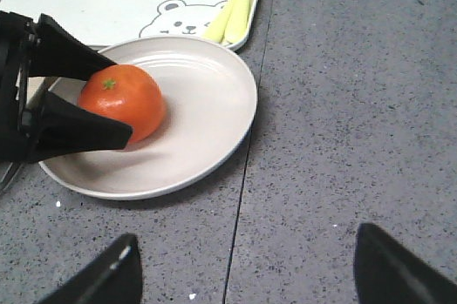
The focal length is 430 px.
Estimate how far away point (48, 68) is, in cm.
36.3
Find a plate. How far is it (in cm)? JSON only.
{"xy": [207, 84], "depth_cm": 42.2}
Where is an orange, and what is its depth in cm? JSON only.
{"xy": [121, 92], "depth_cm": 34.6}
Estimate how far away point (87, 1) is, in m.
0.547
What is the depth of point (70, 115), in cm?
28.7
